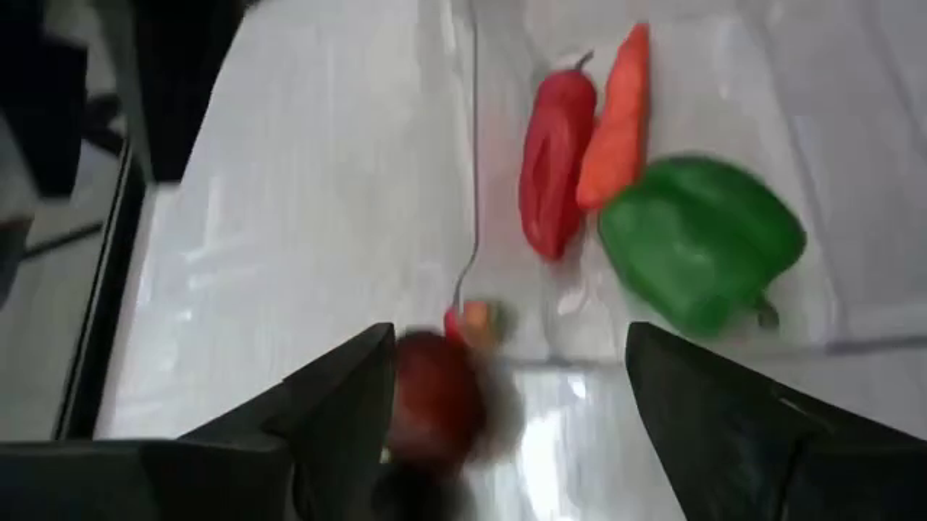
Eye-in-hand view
Which side of the green pepper seen at x=703, y=261 would you tap to send it toward the middle of the picture, left or right?
Answer: right
If the camera pans left, does the carrot leave the frame earlier or later than whatever is at the centre right now?
Answer: earlier
Rotating the picture 90 degrees counterclockwise, which would sit farther left, the green pepper seen at x=703, y=261 or the carrot?
Answer: the carrot
If this photo were cropped to just its left half, would most of the green pepper seen at x=703, y=261 survive the crop?
Answer: no
If a scanner read this picture from top to bottom, which of the green pepper seen at x=703, y=261 or the carrot would get scanned first?
Answer: the carrot
Swinging the camera right or left would put the carrot closer to the centre of view. Which is it?
Answer: right
